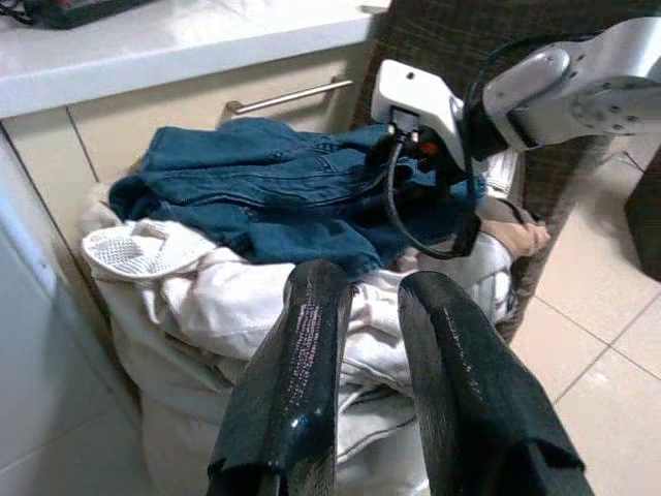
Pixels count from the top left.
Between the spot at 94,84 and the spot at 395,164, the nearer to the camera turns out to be the spot at 395,164.
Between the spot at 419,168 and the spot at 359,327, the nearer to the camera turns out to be the spot at 359,327.
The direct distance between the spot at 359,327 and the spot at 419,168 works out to 0.145 m.
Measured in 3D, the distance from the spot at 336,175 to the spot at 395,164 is 0.093 m.
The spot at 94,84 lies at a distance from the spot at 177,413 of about 0.352 m.
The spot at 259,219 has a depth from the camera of 0.358 m.
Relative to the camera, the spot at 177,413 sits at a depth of 0.368 m.
